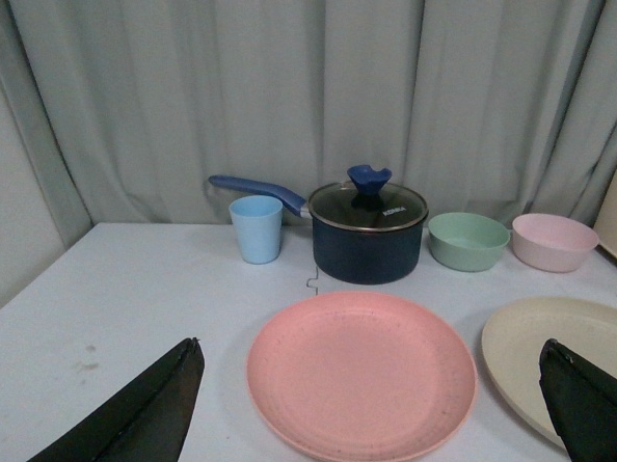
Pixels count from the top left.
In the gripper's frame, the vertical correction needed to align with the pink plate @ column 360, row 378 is 25.7 centimetres down.
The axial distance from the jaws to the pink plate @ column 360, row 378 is 23.1 centimetres.
